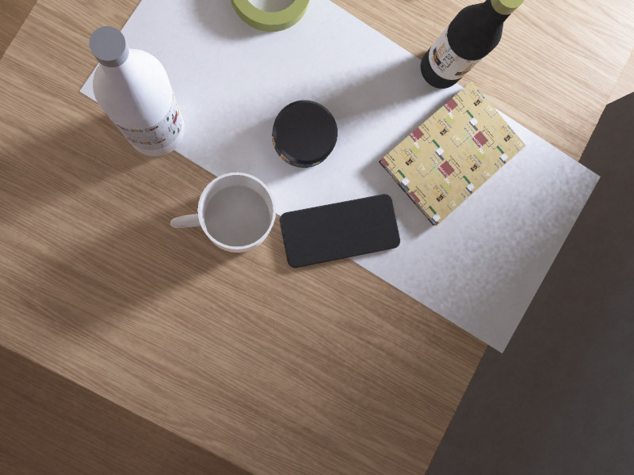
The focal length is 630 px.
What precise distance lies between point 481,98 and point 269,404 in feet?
1.654

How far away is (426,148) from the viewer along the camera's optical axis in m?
0.857

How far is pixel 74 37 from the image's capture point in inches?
32.59

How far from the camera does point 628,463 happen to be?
0.754 m

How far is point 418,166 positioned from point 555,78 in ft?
0.817

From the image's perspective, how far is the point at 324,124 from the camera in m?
0.824

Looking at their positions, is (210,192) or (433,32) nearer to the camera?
(210,192)

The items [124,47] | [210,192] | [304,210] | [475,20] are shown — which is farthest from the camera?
[304,210]

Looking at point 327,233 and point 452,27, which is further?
point 327,233

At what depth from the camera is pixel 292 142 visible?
81.7cm

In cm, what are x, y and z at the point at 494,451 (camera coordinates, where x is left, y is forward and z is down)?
(-29.7, 105.8, 35.9)

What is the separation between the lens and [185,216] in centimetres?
75.0

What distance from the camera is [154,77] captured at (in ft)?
2.055

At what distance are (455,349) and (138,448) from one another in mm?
839

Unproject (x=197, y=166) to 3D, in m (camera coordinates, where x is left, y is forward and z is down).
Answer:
(0.158, 0.836, -0.094)

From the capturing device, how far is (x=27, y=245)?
31.65 inches

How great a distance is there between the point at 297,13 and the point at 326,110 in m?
0.138
